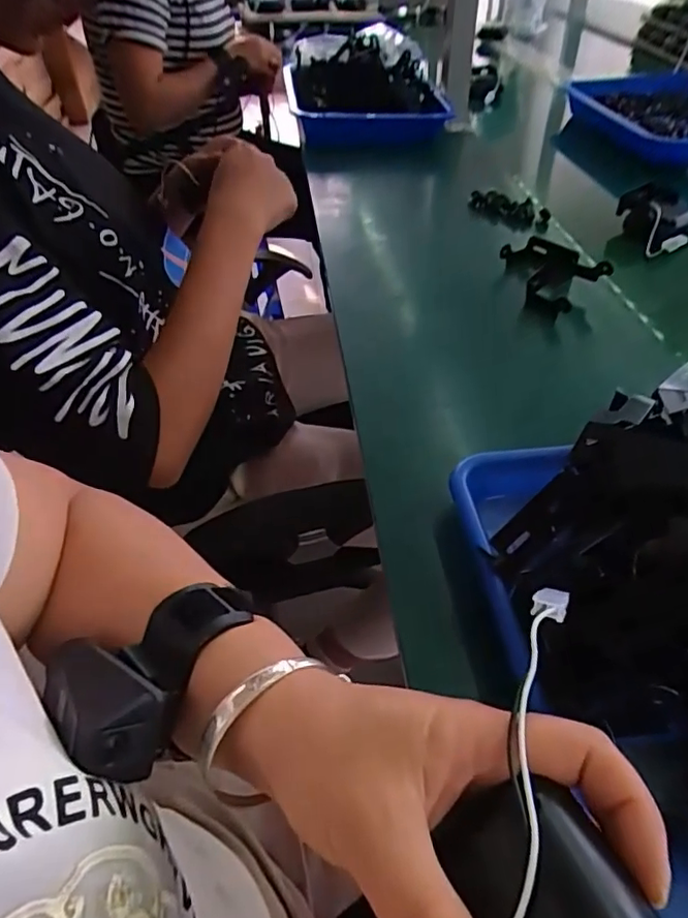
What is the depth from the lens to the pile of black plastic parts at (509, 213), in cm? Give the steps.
Opposite edges: (468, 203), (550, 219)
True size across the line of sight ≈ 10.6 cm
Size in pixels = √((550 − 468)² + (219 − 203)²) = 84 px
Focal length ≈ 580 px
Distance = focal length × true size / size in pixels = 580 × 10.6 / 84 = 73.2 cm
